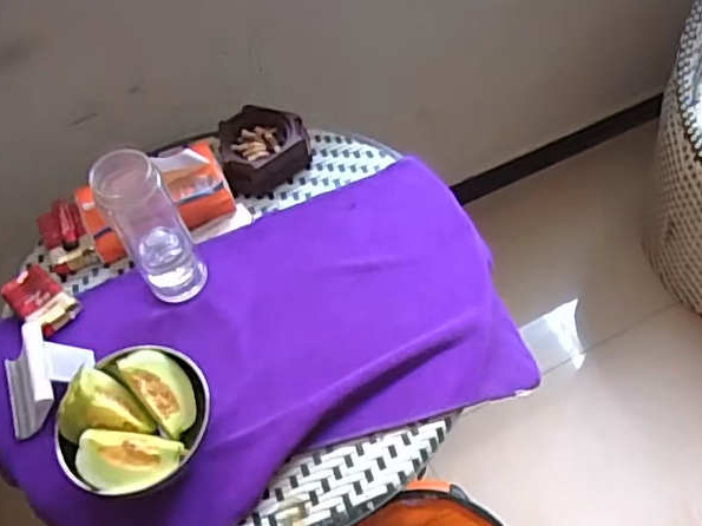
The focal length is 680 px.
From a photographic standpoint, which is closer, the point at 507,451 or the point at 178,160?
the point at 178,160

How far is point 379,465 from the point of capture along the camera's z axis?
2.239ft

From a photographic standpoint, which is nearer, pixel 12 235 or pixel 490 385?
pixel 490 385

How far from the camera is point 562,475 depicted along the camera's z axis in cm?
138.8

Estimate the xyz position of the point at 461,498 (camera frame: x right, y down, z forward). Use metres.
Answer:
(0.153, 0.323, 0.930)

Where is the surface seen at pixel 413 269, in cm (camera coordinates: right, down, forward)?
(7.4, 0.8, 80.3)

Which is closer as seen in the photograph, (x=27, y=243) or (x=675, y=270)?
(x=27, y=243)

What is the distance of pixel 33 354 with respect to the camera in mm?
720

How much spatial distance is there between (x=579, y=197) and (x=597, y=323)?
408mm

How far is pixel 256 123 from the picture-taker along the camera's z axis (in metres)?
0.903

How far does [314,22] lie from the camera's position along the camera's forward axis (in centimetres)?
108.7

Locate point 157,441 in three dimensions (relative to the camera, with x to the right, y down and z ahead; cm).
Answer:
(-18.5, 17.1, 65.1)

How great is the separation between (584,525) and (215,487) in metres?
0.946

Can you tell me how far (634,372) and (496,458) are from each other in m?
0.347

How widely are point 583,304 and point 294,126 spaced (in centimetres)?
134.2

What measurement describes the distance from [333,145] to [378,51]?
417mm

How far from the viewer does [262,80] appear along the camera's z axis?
112.3cm

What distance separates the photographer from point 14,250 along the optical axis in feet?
3.575

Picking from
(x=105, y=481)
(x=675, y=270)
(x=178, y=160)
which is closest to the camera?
(x=105, y=481)

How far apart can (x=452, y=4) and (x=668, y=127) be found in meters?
0.453

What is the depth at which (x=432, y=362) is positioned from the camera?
0.726 meters

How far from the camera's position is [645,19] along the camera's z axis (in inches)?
61.46

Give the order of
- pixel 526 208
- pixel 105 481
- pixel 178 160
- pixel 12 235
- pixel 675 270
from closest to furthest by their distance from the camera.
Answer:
1. pixel 105 481
2. pixel 178 160
3. pixel 12 235
4. pixel 675 270
5. pixel 526 208
